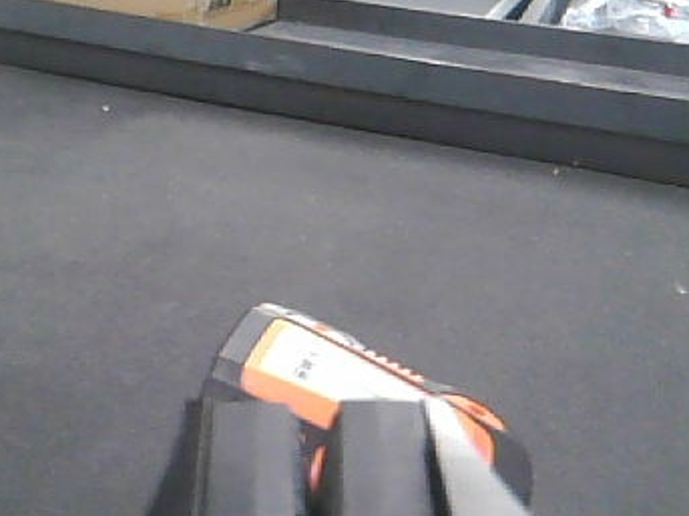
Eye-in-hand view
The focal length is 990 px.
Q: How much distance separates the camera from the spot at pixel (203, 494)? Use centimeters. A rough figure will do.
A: The depth is 10 cm.
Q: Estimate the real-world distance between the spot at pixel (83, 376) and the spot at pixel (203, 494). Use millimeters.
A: approx 517 mm
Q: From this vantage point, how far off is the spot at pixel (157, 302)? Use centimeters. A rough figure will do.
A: It's roughly 67 cm from the lens.
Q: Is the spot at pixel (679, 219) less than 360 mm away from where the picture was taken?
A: no
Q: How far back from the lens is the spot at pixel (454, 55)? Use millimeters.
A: Around 1112 mm.
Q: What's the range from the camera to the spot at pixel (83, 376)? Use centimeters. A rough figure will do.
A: It's 59 cm away.
